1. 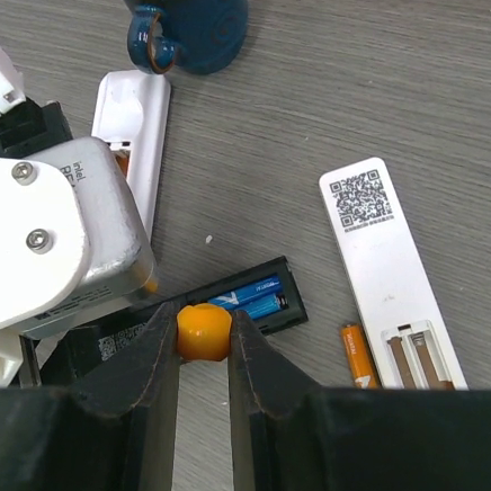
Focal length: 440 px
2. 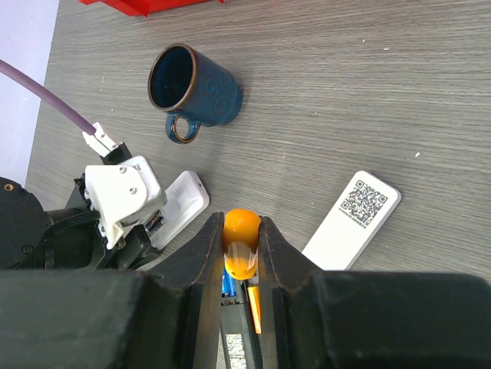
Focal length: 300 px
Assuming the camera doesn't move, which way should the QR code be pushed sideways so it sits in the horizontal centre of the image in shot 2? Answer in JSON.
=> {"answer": "left"}
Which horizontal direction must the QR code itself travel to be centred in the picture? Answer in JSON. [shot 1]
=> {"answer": "left"}
